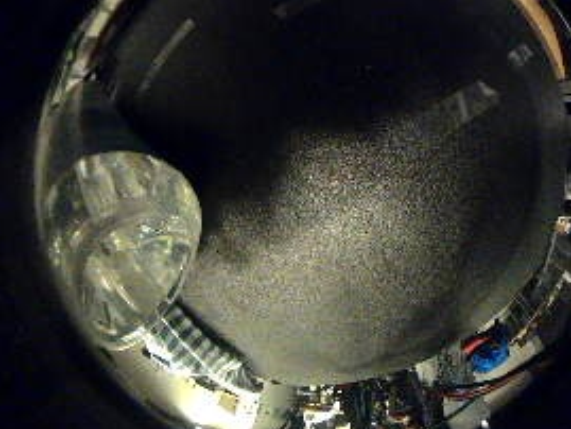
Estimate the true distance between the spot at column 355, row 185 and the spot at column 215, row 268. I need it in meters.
Just about 0.076 m.
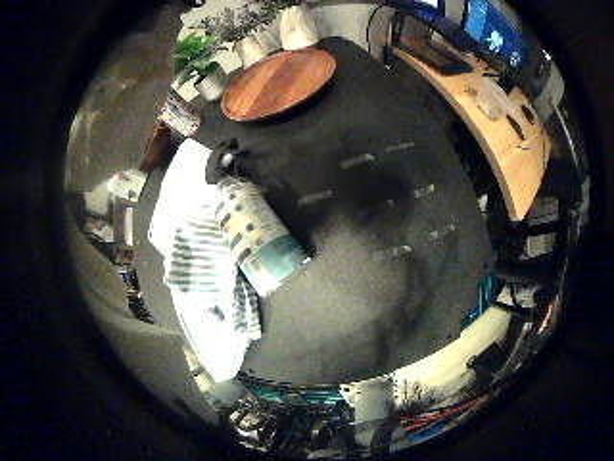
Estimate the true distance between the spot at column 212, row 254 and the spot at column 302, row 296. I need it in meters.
Just about 0.142 m.
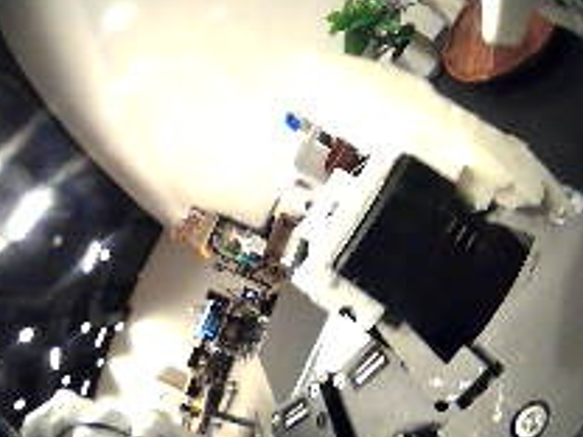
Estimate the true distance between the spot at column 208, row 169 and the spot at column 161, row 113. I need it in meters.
Just about 0.608 m.
